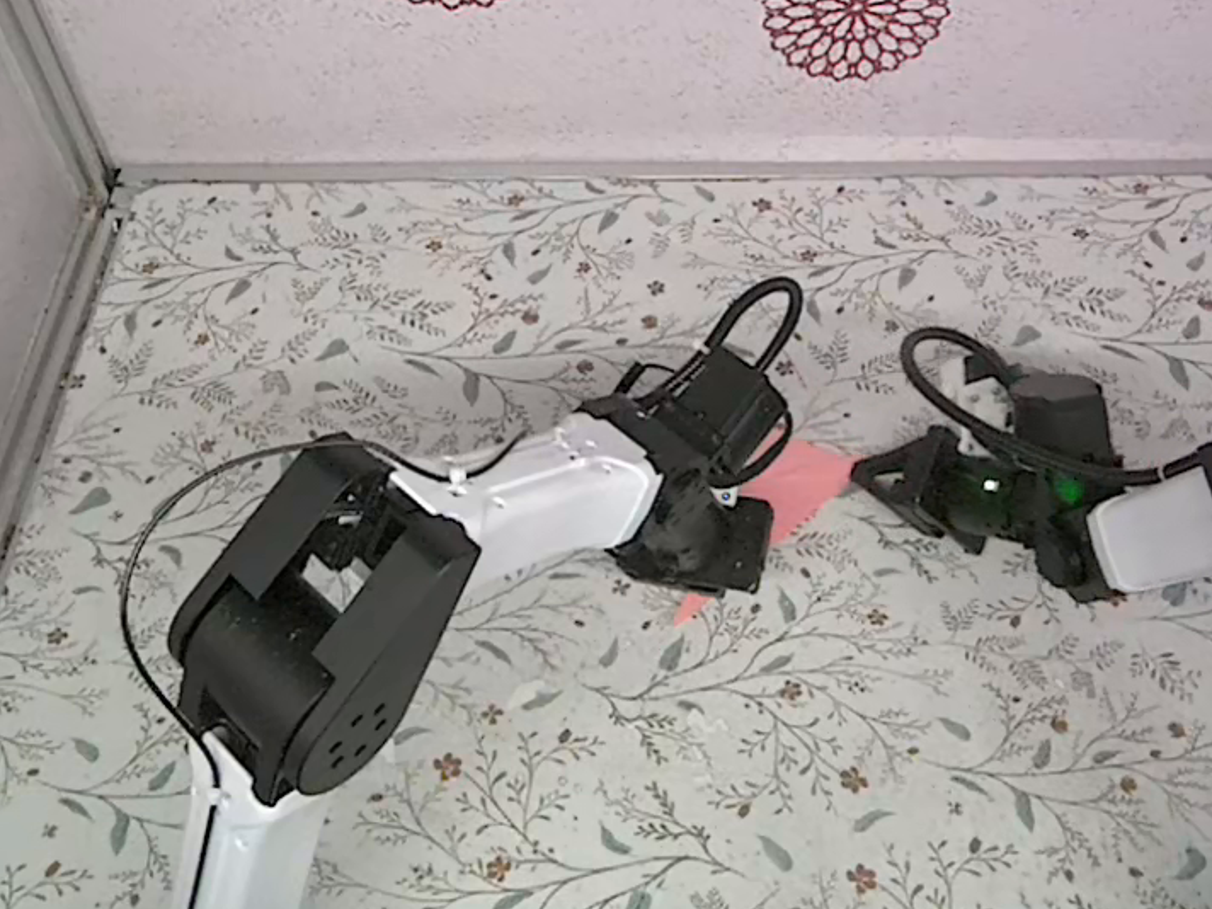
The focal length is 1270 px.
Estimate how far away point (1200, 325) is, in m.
1.127
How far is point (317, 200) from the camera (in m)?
1.217
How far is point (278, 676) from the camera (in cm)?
52.6
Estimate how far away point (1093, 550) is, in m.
0.779
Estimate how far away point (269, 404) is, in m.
1.071
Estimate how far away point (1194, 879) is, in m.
0.830
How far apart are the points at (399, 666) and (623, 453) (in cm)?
19.9
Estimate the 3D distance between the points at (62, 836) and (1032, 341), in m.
0.844
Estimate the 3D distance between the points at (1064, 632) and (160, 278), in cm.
83.2
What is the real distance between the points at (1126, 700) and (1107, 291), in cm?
39.0
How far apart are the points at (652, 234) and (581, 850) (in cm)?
55.2
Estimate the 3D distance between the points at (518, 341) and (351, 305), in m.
0.157
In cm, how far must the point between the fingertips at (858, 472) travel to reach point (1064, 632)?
19.4
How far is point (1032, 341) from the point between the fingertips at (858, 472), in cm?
21.9
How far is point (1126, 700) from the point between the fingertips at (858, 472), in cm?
25.4
